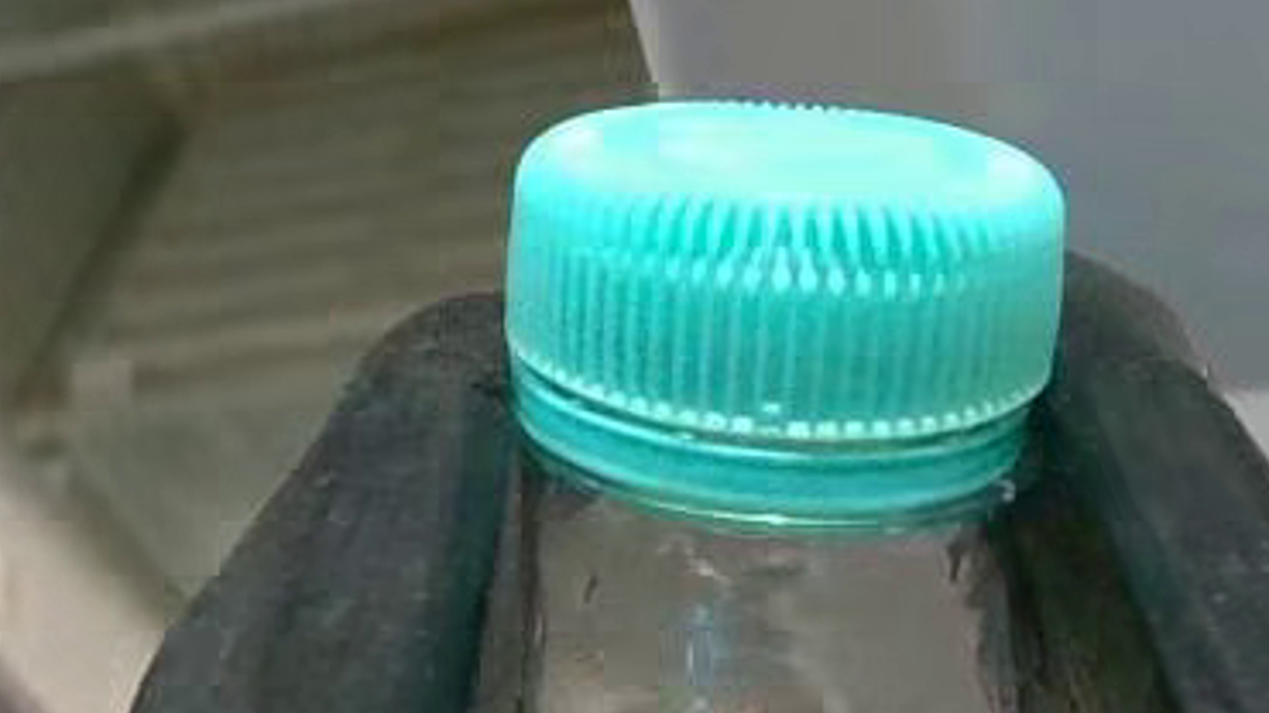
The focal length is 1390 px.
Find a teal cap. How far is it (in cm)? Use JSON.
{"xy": [783, 296], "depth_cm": 6.5}
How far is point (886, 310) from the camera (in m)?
0.066
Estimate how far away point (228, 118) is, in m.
0.750
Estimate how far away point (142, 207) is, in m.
0.698
